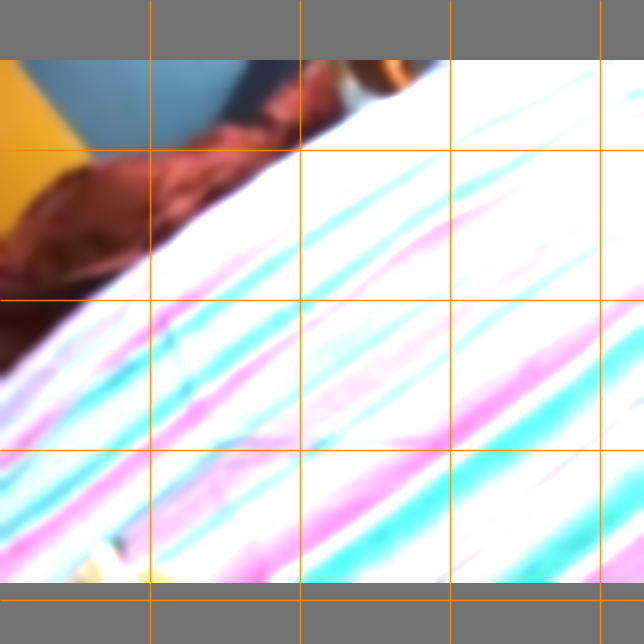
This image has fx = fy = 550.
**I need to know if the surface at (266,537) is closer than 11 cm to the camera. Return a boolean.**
False

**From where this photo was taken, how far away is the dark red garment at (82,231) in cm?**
47.1 cm.

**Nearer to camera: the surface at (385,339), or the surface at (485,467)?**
The surface at (485,467).

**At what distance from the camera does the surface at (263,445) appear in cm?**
23.4 cm.

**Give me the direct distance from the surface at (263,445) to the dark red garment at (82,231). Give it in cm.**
33.8 cm.

